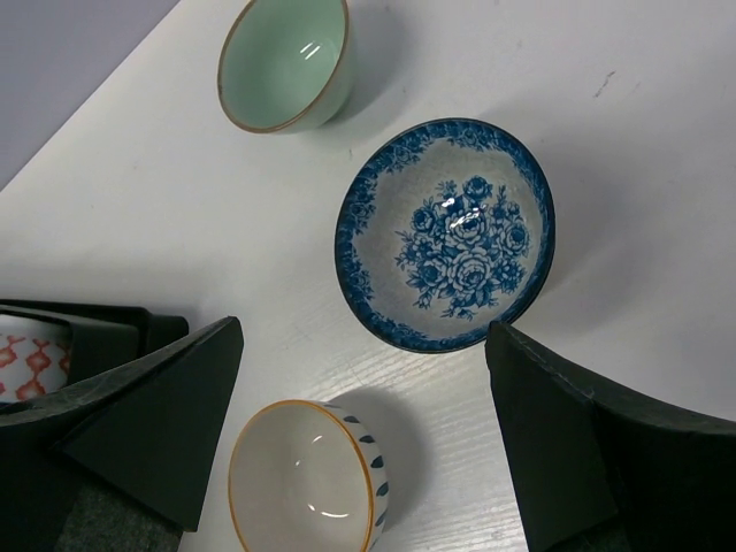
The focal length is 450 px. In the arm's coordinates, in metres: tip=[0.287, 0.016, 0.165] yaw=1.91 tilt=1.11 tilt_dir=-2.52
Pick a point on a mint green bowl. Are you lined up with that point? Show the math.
Mint green bowl: pixel (288, 63)
Going straight down, the gripper lands at: (449, 336)
Offset right in the image: about -0.149 m
Offset up in the image: about 0.219 m
Image right, in the arm's axes = (cos(yaw), sin(yaw)) = (cos(1.91), sin(1.91)) = (-0.333, 0.943)
Image up, in the arm's axes = (-sin(yaw), cos(yaw)) = (-0.943, -0.333)
Move = offset right * image right + offset up * image up = -0.149 * (-0.333, 0.943) + 0.219 * (-0.943, -0.333) = (-0.157, -0.213) m
Goal = tip + move = (0.287, 0.016) + (-0.157, -0.213) = (0.130, -0.197) m
Distance to move = sqrt((-0.157)^2 + (-0.213)^2) = 0.265 m
Lined up (within 0.02 m)? 0.265 >= 0.02, so no
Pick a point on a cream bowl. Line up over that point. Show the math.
Cream bowl: pixel (307, 485)
Going straight down, the gripper lands at: (449, 336)
Offset right in the image: about -0.143 m
Offset up in the image: about -0.108 m
Image right, in the arm's axes = (cos(yaw), sin(yaw)) = (cos(1.91), sin(1.91)) = (-0.333, 0.943)
Image up, in the arm's axes = (-sin(yaw), cos(yaw)) = (-0.943, -0.333)
Move = offset right * image right + offset up * image up = -0.143 * (-0.333, 0.943) + (-0.108) * (-0.943, -0.333) = (0.149, -0.099) m
Goal = tip + move = (0.287, 0.016) + (0.149, -0.099) = (0.436, -0.083) m
Distance to move = sqrt(0.149^2 + (-0.099)^2) = 0.179 m
Lined up already (within 0.02 m)? 0.179 >= 0.02, so no
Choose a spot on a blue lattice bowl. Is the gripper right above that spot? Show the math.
Blue lattice bowl: pixel (445, 235)
Going straight down, the gripper lands at: (449, 336)
Offset right in the image: about -0.018 m
Offset up in the image: about 0.061 m
Image right, in the arm's axes = (cos(yaw), sin(yaw)) = (cos(1.91), sin(1.91)) = (-0.333, 0.943)
Image up, in the arm's axes = (-sin(yaw), cos(yaw)) = (-0.943, -0.333)
Move = offset right * image right + offset up * image up = -0.018 * (-0.333, 0.943) + 0.061 * (-0.943, -0.333) = (-0.052, -0.037) m
Goal = tip + move = (0.287, 0.016) + (-0.052, -0.037) = (0.235, -0.021) m
Distance to move = sqrt((-0.052)^2 + (-0.037)^2) = 0.064 m
Lined up (within 0.02 m)? 0.064 >= 0.02, so no
